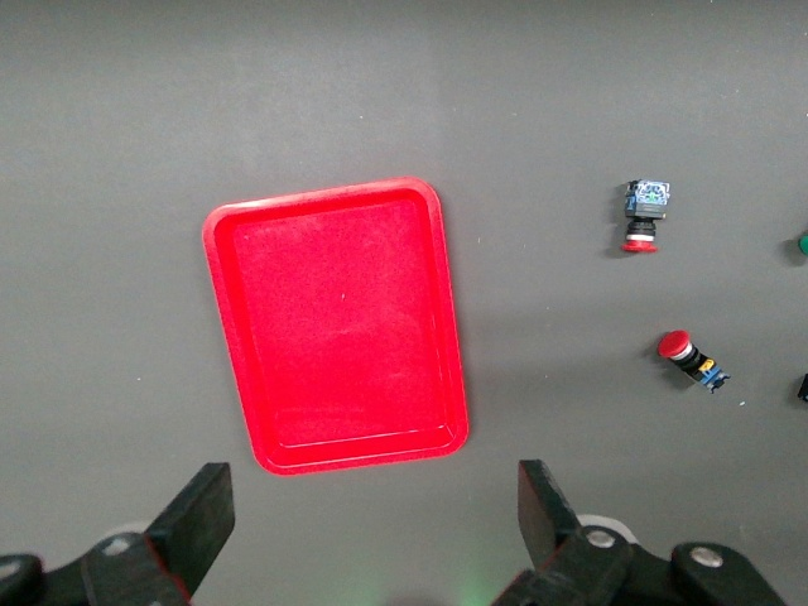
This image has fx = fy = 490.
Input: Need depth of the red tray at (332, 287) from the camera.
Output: 22.8 inches
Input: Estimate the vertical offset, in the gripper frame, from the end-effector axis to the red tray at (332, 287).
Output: Up by 2.0 inches
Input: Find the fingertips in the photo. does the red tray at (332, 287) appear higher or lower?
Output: Higher
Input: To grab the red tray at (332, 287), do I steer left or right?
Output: Left
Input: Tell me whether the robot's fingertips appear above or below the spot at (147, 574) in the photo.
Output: Above
